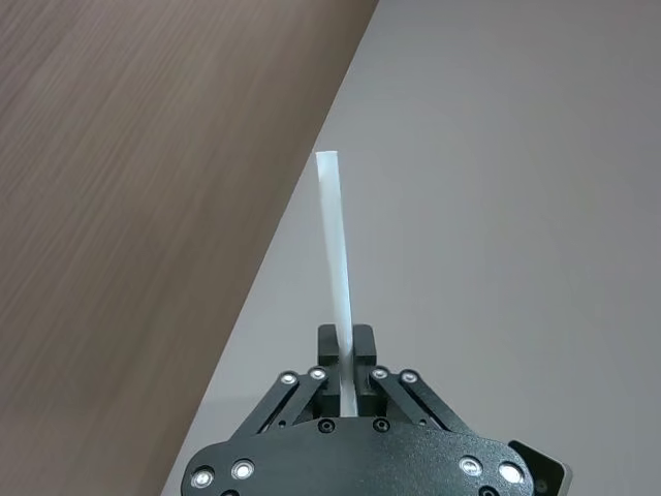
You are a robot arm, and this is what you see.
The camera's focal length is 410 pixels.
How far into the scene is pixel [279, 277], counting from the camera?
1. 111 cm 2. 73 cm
2. 73 cm
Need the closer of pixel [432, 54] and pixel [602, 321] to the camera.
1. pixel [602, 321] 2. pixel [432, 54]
1. pixel [602, 321]
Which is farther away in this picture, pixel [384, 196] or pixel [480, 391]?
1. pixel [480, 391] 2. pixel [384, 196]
2. pixel [384, 196]
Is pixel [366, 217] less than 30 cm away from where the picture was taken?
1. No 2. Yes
1. No
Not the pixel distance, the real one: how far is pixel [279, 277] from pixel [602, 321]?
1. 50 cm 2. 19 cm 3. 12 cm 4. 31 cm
1. 50 cm
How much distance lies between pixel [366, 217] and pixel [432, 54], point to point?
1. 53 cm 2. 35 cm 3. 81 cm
2. 35 cm
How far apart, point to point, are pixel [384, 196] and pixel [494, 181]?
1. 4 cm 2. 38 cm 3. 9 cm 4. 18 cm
4. 18 cm
